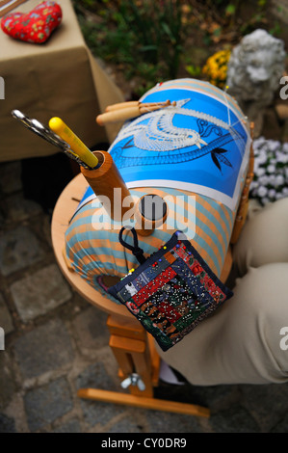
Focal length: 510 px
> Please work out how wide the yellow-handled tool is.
0.013 m
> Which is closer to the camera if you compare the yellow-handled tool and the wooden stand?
The yellow-handled tool
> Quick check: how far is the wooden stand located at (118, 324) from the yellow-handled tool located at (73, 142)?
0.425 m
